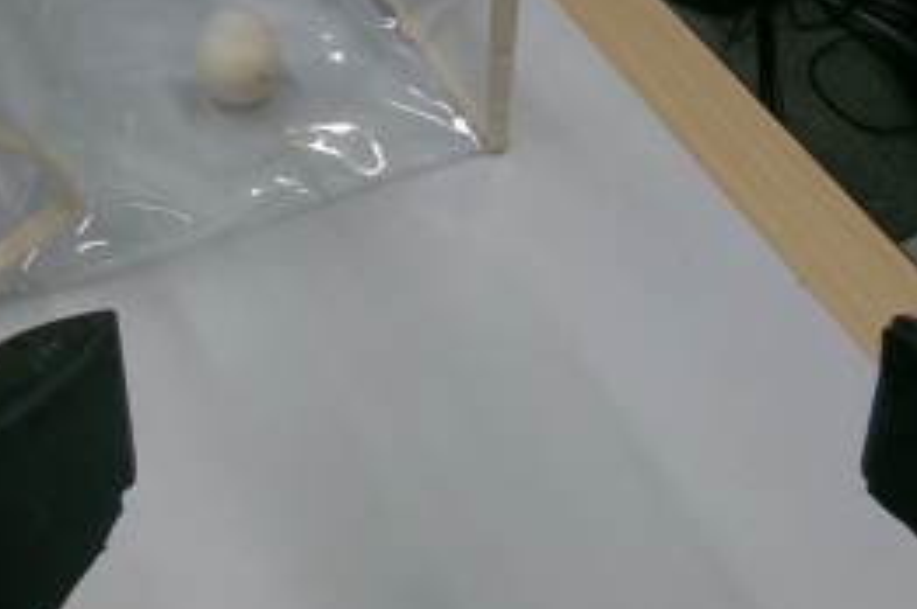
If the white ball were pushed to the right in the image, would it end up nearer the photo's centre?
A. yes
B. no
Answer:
A
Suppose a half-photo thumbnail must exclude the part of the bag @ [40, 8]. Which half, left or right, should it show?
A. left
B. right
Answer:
B
